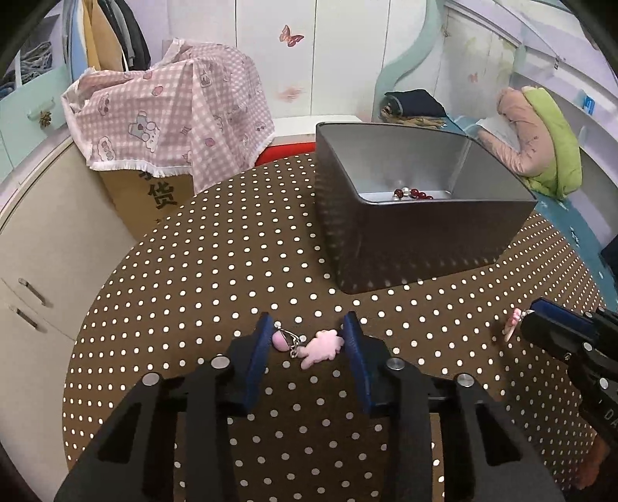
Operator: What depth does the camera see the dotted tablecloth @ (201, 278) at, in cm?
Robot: 14.8
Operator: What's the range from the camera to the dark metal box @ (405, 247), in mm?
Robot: 115
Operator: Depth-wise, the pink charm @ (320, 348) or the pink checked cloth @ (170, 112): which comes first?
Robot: pink charm
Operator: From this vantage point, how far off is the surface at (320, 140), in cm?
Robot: 13.9
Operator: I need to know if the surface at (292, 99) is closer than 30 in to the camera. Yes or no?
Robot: no
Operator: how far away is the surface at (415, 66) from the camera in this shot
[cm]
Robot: 96.9
